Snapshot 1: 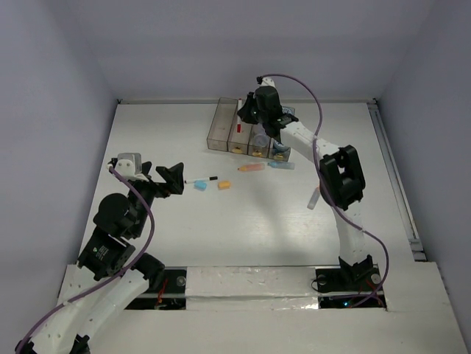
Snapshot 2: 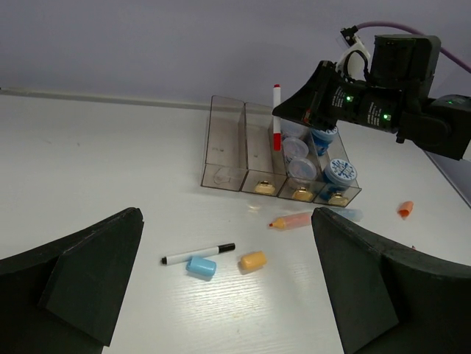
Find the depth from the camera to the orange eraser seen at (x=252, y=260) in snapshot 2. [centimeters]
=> 46.9 centimeters
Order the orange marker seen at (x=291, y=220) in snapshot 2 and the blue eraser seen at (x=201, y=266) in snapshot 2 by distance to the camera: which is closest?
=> The blue eraser
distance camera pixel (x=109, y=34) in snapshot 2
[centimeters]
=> 57.4 centimeters
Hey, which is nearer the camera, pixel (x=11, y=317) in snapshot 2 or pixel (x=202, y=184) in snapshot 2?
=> Pixel (x=11, y=317) in snapshot 2
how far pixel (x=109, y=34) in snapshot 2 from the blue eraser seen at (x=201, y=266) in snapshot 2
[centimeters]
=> 49.0 centimeters
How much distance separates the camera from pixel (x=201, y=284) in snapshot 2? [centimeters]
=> 43.7 centimeters
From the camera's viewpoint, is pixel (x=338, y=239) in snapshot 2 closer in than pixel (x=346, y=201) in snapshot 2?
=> Yes
